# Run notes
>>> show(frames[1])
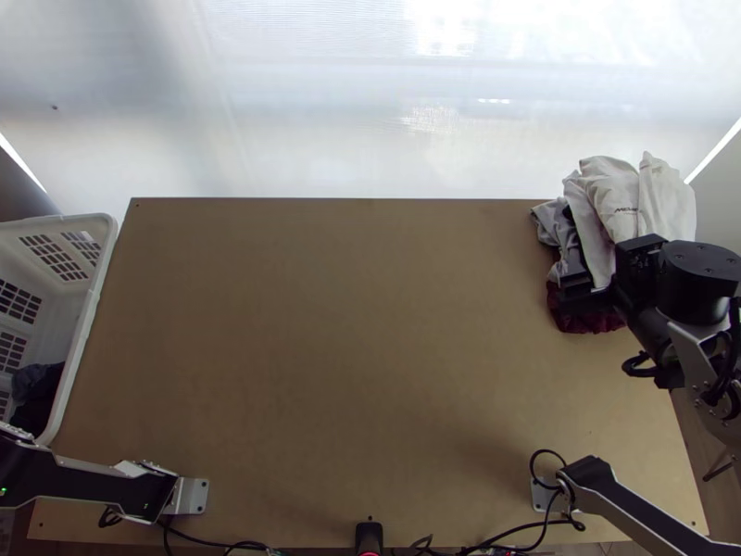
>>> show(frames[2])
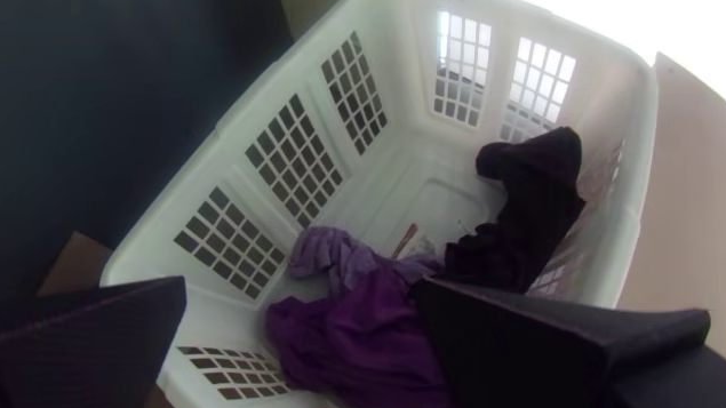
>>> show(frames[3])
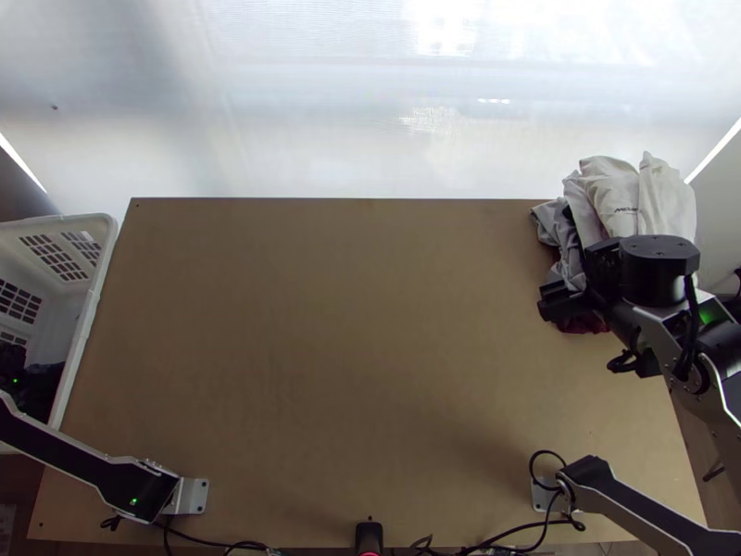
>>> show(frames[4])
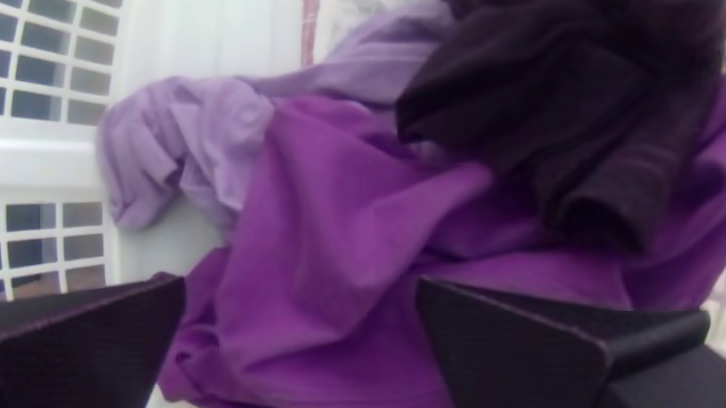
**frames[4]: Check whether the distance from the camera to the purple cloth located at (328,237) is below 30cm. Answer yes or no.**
Yes.

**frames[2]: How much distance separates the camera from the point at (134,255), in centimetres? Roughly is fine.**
That's 34cm.

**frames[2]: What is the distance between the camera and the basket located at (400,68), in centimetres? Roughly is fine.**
That's 59cm.

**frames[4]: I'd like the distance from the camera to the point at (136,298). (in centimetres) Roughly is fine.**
Looks like 7cm.

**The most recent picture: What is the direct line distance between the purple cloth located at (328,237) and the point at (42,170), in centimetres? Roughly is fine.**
roughly 17cm

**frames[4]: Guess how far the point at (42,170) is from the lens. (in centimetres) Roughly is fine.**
Depth: 17cm.

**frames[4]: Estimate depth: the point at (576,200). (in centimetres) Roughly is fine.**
Around 10cm.

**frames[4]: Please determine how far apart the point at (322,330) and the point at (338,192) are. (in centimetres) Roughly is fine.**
Somewhere around 5cm.

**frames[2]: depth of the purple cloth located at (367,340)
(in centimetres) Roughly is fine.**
Maybe 44cm.

